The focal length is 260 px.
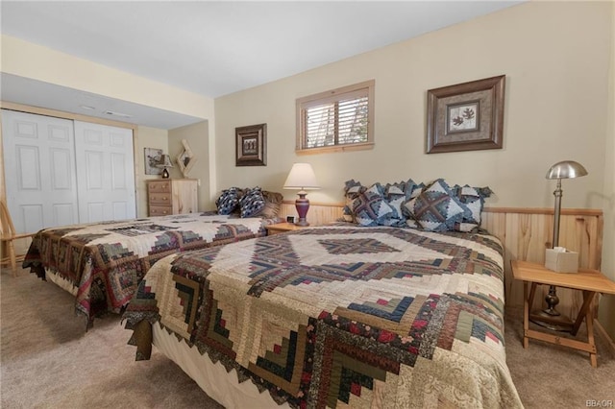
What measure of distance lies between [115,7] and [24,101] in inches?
92.2

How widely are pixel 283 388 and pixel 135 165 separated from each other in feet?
16.1

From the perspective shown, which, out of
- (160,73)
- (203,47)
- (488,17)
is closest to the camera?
(488,17)

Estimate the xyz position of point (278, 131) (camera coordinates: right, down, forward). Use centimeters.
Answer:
(-39, -98, 354)

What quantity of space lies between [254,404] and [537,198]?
2.38m

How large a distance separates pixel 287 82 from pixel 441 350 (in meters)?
3.45

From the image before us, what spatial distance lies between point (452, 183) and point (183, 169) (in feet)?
13.7

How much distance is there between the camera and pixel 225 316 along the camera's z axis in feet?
3.46

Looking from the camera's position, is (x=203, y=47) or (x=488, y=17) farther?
(x=203, y=47)

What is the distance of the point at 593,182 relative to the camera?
1872mm

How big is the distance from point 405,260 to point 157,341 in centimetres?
134

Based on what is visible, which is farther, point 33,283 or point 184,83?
point 184,83

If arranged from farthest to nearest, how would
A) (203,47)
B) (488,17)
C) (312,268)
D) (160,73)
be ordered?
(160,73)
(203,47)
(488,17)
(312,268)

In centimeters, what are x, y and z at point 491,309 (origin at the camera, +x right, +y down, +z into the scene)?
(57, 33, 82)

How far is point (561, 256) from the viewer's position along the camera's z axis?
162 cm

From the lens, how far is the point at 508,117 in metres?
2.13

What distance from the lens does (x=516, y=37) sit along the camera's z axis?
6.87ft

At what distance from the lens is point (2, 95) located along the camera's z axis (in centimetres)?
308

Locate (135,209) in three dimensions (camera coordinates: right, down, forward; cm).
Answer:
(-302, 9, 464)

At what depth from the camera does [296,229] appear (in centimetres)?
249

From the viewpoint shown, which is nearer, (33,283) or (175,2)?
(175,2)

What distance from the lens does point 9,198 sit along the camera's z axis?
3412mm

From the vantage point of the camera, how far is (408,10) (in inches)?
84.7
